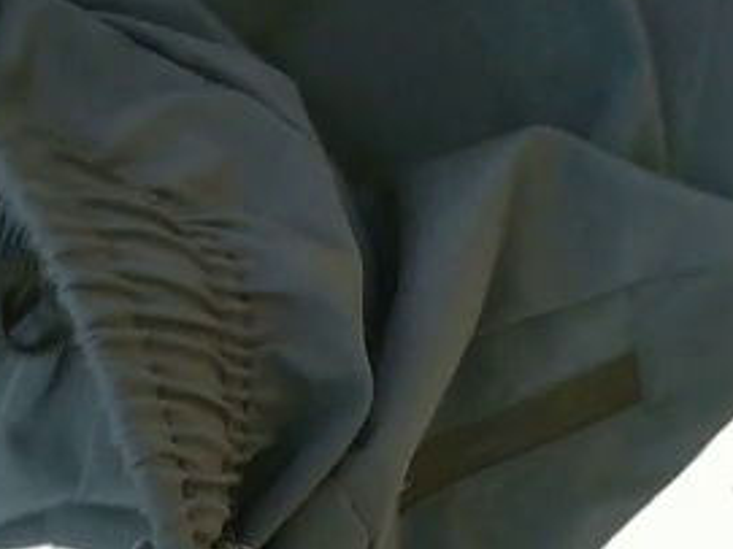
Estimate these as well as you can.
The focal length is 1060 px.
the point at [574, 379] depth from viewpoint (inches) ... 11.5
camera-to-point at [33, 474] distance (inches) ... 10.6
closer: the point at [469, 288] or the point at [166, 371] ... point at [166, 371]
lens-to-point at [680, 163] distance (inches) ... 11.5
